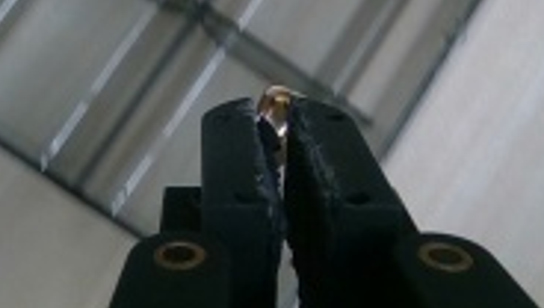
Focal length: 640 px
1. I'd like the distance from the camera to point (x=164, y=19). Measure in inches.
The depth is 7.9 inches.
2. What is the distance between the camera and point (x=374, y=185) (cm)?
8.4 centimeters from the camera.
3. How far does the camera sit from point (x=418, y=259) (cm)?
Point (x=418, y=259) sits about 7.5 centimeters away.
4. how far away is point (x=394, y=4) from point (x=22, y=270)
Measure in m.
Just about 0.147 meters.
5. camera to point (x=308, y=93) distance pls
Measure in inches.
It's 8.3 inches away.
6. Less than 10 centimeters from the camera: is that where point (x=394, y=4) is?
no
